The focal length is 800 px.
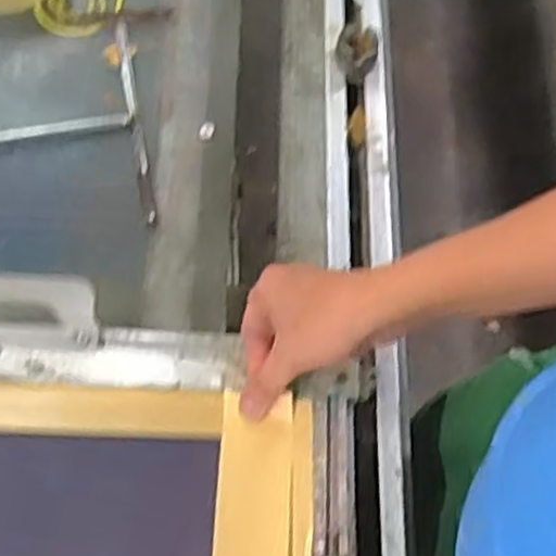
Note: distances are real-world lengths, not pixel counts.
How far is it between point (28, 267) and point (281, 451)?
26.6 cm

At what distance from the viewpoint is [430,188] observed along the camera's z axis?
1.634 m

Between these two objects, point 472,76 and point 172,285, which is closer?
point 172,285

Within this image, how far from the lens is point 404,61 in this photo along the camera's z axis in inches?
63.32

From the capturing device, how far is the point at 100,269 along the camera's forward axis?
0.656m

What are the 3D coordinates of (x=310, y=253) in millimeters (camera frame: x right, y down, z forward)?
(26, -20, 652)

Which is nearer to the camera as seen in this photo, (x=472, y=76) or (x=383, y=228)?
(x=383, y=228)

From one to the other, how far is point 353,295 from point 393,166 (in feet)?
0.681

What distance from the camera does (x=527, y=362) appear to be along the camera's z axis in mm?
541

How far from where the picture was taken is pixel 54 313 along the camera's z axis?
0.555 m

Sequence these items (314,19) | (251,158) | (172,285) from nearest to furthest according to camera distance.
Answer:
(172,285) → (314,19) → (251,158)

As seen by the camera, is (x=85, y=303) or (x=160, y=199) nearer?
(x=85, y=303)

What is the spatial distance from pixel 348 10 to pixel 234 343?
340 millimetres

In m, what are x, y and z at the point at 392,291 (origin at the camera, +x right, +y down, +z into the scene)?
(0.067, 0.007, 0.473)

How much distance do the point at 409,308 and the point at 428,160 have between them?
1.207m

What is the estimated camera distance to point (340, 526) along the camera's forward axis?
53.6 cm

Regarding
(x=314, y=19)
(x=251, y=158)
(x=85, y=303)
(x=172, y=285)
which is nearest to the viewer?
(x=85, y=303)

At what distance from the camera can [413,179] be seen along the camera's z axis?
1.627 meters

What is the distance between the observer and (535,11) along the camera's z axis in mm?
1670

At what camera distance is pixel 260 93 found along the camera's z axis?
149.6cm

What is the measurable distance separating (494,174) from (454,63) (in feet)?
0.849

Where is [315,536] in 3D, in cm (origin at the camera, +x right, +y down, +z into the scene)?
(2.4, 16.4, 53.2)

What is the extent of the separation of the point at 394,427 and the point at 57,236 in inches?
12.17
